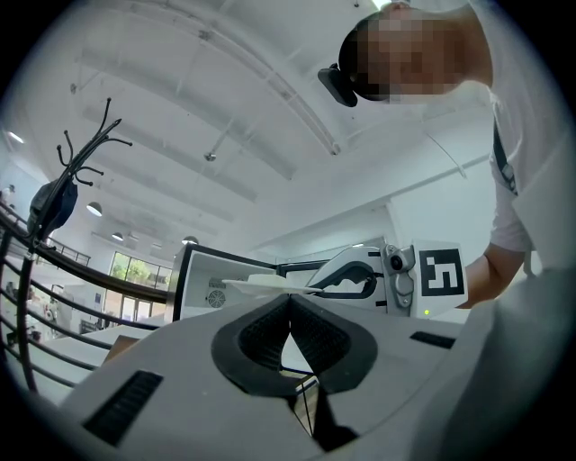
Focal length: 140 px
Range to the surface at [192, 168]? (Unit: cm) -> Around 330.4 cm
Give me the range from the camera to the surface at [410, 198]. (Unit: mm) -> Around 1694 mm
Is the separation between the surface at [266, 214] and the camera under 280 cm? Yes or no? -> No
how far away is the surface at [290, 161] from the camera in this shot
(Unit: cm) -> Around 347.1 cm
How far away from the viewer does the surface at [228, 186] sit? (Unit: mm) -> Around 4002 mm
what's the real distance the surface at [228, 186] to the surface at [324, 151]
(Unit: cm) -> Around 302.6 cm
